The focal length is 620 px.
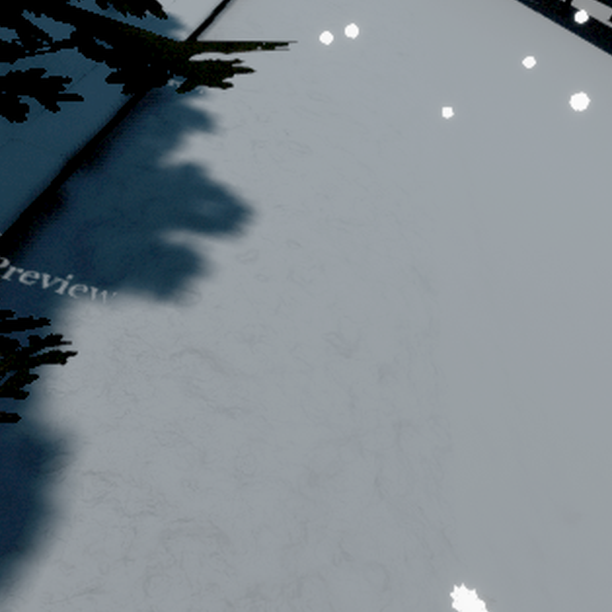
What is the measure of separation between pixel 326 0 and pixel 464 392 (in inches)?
259

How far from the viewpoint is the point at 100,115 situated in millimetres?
4150

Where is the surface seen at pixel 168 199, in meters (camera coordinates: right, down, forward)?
(-0.85, -0.69, 4.00)

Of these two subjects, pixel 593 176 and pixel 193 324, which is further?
pixel 593 176

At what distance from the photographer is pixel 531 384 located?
381cm

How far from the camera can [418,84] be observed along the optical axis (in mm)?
6921

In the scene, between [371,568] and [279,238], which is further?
[279,238]

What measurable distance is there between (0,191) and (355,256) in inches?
80.8

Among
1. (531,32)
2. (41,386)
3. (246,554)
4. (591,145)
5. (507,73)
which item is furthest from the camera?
(531,32)

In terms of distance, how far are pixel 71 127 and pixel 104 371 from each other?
1813mm

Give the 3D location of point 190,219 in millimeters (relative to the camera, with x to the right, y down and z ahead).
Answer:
(-702, -555, 3916)

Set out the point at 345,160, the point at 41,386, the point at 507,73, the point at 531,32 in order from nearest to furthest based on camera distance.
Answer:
the point at 41,386, the point at 345,160, the point at 507,73, the point at 531,32

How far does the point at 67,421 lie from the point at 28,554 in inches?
20.7

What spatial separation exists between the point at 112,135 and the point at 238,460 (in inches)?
102

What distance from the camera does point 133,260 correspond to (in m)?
3.54

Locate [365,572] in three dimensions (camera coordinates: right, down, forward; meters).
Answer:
(0.25, 1.03, 2.68)

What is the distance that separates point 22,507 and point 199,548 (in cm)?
64

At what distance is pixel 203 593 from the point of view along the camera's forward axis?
8.07ft

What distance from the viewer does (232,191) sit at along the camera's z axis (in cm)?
423

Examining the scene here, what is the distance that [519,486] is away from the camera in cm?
325

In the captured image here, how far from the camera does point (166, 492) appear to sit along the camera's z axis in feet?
8.77

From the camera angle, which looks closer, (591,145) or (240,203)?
(240,203)

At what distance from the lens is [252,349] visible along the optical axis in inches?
130
